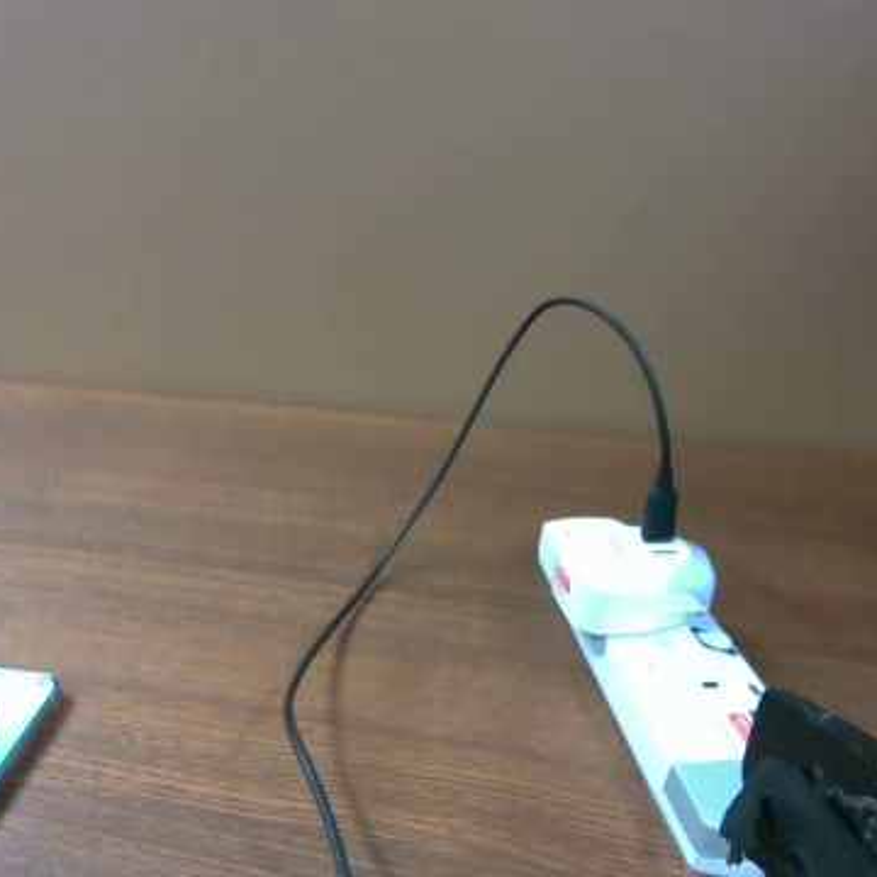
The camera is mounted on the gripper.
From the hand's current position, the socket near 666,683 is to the right.
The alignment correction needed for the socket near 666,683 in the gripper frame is 12.4 cm to the right and 16.1 cm down.
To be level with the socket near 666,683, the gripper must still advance 18.7 cm.
